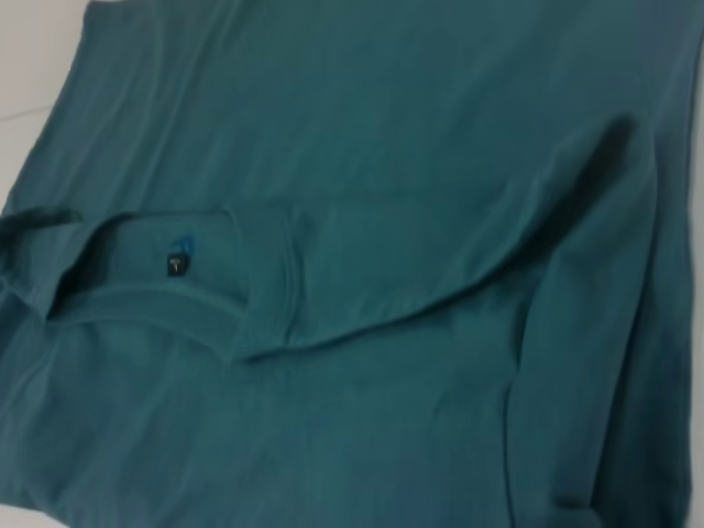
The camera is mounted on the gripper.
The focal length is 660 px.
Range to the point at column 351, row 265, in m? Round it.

0.32 m

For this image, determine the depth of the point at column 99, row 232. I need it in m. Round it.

0.44 m

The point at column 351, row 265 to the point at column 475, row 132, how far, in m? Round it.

0.09 m

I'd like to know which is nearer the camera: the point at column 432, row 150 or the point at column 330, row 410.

the point at column 330, row 410

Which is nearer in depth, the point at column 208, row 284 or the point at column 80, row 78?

the point at column 208, row 284

